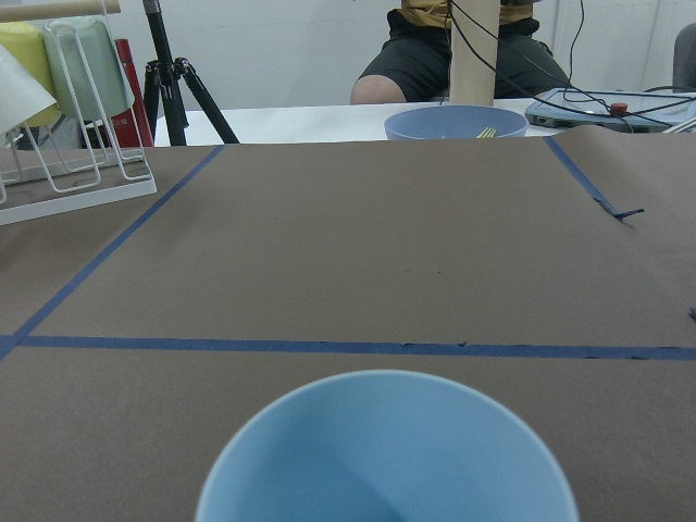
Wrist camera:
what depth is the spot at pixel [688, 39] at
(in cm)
Close to 142.3 cm.

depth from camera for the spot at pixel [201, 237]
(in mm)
419 mm from the camera.

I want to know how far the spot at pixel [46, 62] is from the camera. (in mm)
It's 486 mm away.

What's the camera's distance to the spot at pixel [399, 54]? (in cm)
Roughly 139.8 cm.

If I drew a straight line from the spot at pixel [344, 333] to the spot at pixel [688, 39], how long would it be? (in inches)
Around 64.3 in, point to point.

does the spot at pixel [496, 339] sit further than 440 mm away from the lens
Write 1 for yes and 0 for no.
0

